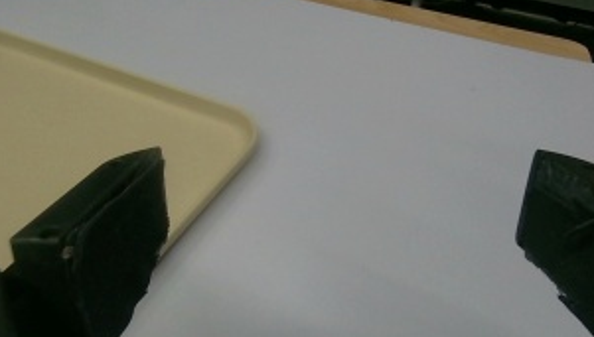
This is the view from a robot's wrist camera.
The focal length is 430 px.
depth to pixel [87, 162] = 27.3cm
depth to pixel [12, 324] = 5.4cm
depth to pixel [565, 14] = 184.5cm
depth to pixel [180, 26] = 42.4cm
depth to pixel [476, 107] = 33.5cm
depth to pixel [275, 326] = 20.1cm
